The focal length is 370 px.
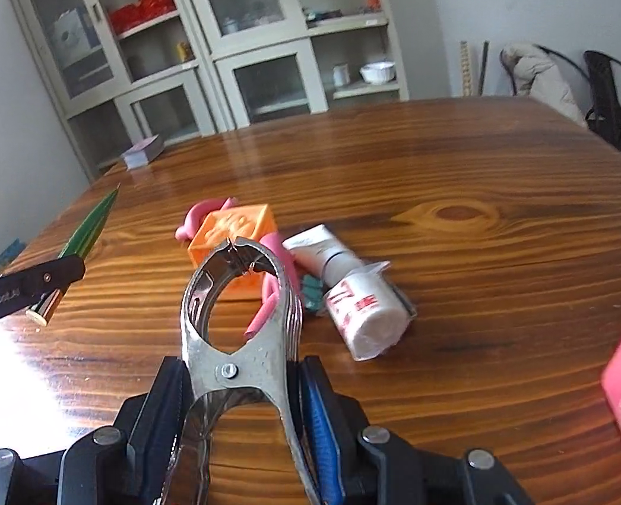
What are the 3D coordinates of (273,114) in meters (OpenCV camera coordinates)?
(-0.151, -0.634, 1.597)

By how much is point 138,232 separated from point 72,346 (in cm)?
18.5

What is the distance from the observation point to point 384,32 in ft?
4.442

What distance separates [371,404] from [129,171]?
65.5cm

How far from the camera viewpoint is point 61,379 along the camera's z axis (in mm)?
223

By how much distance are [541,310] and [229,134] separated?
2.058 ft

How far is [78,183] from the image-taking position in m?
1.485

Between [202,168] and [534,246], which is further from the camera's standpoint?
[202,168]

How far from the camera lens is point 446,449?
0.151 meters

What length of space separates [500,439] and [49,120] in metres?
1.863

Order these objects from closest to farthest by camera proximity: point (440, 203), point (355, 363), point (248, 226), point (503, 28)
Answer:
point (355, 363)
point (248, 226)
point (440, 203)
point (503, 28)

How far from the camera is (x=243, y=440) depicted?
172 millimetres

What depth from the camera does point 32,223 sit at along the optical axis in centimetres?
119.7

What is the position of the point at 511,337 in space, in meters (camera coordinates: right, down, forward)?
(0.125, 0.048, 0.196)

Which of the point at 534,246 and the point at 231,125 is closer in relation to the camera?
the point at 534,246

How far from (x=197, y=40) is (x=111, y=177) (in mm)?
942

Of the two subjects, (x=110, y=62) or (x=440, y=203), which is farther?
(x=110, y=62)

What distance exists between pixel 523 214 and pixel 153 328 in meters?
0.332

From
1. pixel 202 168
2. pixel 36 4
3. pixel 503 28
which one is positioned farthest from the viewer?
pixel 503 28

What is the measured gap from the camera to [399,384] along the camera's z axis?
0.614 feet

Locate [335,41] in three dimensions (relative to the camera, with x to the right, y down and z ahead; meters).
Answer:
(0.154, -0.941, 1.453)

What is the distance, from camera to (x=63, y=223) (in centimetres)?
50.9

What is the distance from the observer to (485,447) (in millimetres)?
146
